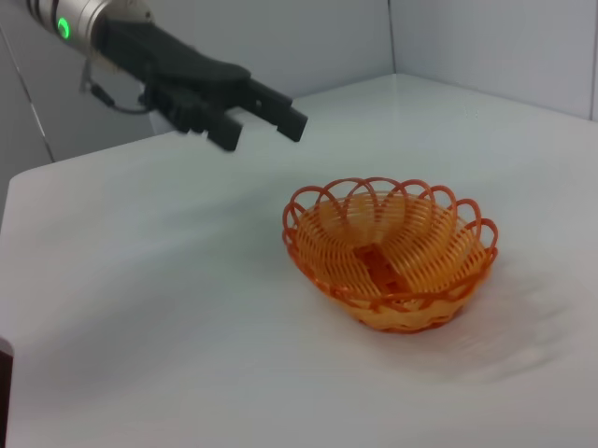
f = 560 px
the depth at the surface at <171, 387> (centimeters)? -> 33.0 centimeters
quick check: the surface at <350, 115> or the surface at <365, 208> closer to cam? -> the surface at <365, 208>
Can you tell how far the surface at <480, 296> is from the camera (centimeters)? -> 36.0 centimeters
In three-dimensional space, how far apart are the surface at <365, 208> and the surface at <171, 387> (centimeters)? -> 19.9 centimeters
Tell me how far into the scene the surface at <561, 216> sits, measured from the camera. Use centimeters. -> 43.4 centimeters
